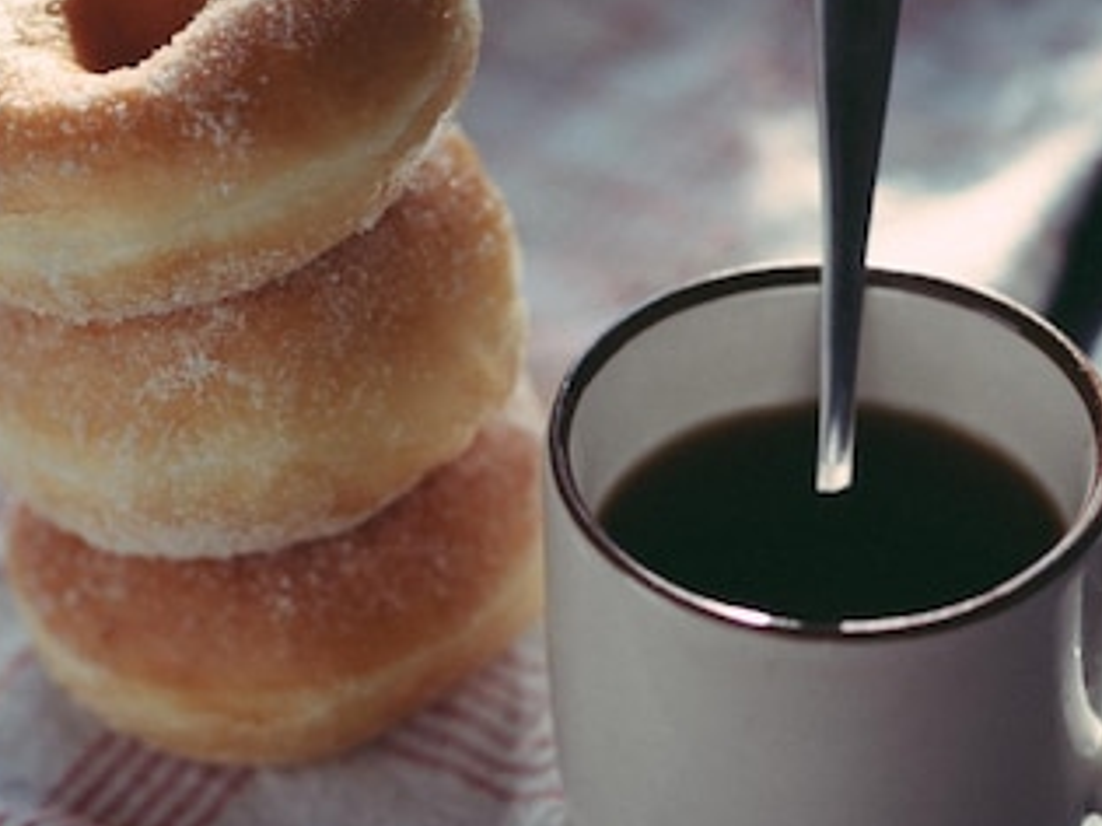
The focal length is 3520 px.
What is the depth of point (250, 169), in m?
0.508
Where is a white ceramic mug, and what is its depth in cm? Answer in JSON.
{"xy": [883, 708], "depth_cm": 48.4}
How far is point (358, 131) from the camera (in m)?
0.513
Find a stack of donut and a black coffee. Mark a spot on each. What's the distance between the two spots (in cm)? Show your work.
Stack of donut: at (225, 285), depth: about 52.5 cm
Black coffee: at (830, 540), depth: about 52.1 cm
Gap across the image: about 9.7 cm
Depth gap = 52.5 - 52.1 = 0.4 cm
Straight-line distance = sqrt(gap across the image^2 + depth gap^2) = sqrt(9.7^2 + 0.4^2) = 9.7 cm
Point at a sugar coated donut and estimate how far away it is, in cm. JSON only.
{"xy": [169, 68], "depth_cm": 51.1}
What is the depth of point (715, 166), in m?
0.704
